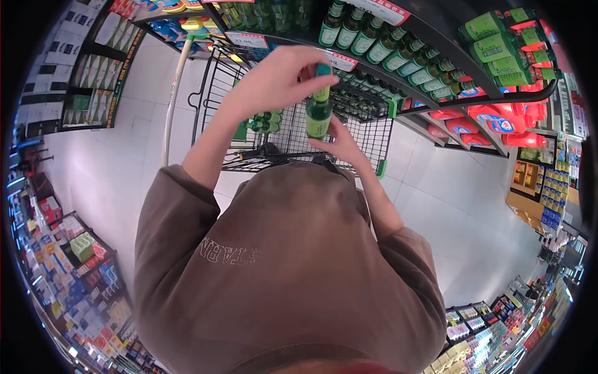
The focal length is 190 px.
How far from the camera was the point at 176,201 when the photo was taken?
0.227m

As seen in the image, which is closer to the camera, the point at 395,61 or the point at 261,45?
the point at 395,61

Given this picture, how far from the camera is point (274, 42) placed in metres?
0.540

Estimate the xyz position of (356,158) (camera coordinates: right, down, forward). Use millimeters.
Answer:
(127, -59, 421)

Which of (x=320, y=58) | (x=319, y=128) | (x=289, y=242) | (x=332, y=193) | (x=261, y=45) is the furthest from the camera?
(x=261, y=45)

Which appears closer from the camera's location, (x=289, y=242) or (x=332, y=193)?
(x=289, y=242)

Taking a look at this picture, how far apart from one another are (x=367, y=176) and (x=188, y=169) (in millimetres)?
364

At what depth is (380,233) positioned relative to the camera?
0.401 meters

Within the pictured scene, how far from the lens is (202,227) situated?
0.248 meters

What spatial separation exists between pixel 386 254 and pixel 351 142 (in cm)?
25.2

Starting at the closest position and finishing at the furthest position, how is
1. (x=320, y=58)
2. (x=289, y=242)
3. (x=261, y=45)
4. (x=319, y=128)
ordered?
(x=320, y=58), (x=289, y=242), (x=319, y=128), (x=261, y=45)

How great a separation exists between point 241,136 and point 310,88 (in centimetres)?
69.1

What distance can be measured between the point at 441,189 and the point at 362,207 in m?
1.449

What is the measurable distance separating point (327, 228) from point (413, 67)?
499mm

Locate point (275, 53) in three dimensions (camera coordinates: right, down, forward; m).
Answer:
(-0.031, -0.156, 0.188)

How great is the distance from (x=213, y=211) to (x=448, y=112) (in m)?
1.100

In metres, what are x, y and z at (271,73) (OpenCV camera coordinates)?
(-0.033, -0.124, 0.187)

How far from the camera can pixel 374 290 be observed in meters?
0.217

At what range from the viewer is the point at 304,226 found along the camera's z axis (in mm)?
299

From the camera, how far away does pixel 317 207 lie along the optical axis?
36.2 centimetres

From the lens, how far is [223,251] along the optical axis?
0.730 ft

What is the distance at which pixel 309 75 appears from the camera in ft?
0.800

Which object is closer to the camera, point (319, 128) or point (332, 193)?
point (319, 128)
